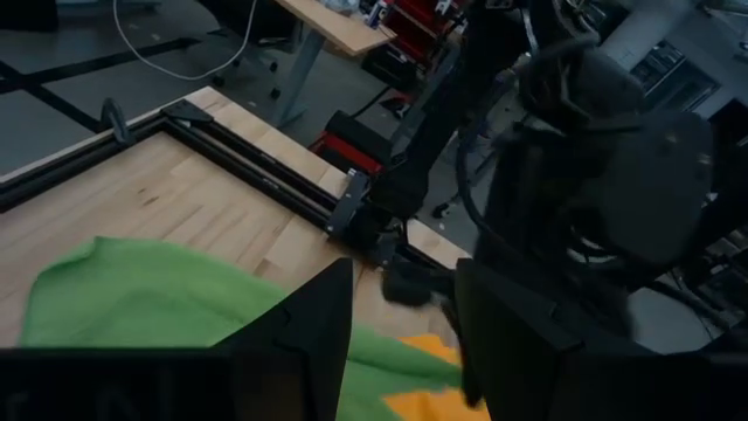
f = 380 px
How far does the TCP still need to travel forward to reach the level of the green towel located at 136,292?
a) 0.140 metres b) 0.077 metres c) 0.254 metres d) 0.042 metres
c
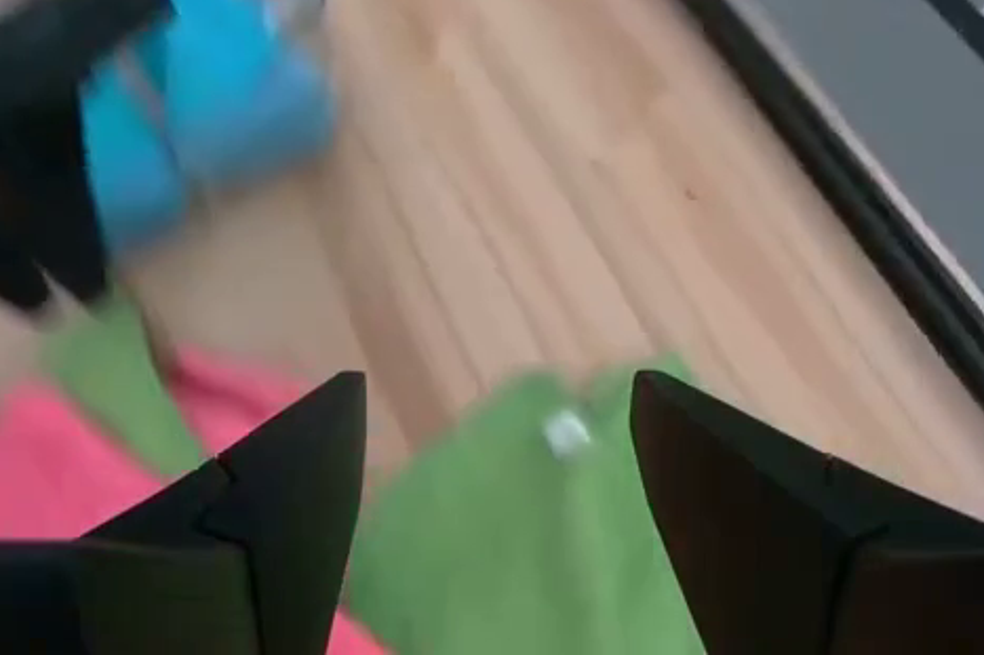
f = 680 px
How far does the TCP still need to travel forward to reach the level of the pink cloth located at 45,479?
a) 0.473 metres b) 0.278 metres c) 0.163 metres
c
